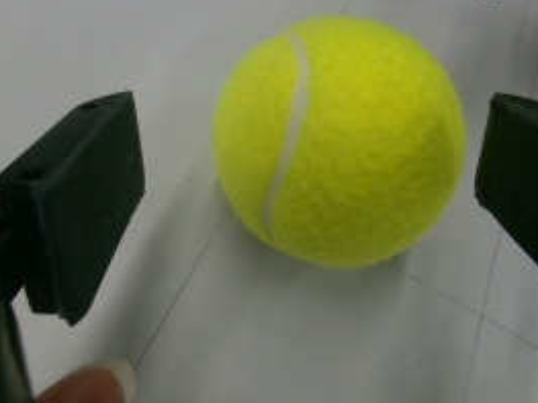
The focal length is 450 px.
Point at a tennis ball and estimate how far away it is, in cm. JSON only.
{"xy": [340, 125], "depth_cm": 9.3}
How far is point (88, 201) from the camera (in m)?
0.080
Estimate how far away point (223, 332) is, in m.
0.127
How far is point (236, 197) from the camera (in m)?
0.113
